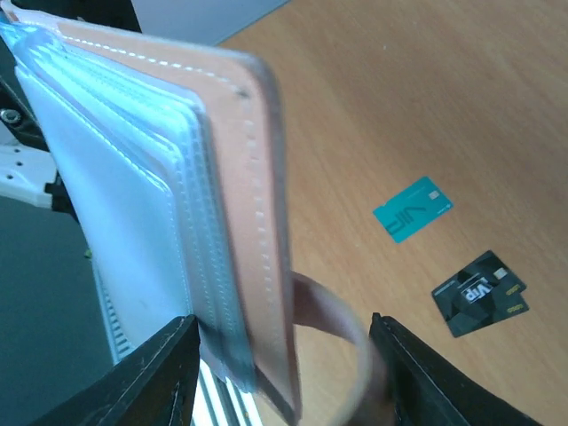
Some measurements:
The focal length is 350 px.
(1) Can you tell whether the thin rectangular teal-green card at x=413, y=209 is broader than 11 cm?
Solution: No.
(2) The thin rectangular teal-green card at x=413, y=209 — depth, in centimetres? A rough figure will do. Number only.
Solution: 44
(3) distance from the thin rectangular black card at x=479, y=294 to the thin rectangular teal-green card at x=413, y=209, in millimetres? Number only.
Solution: 123
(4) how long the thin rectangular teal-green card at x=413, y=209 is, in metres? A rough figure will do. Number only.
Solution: 0.09
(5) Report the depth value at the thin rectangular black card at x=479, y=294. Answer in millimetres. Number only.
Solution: 388
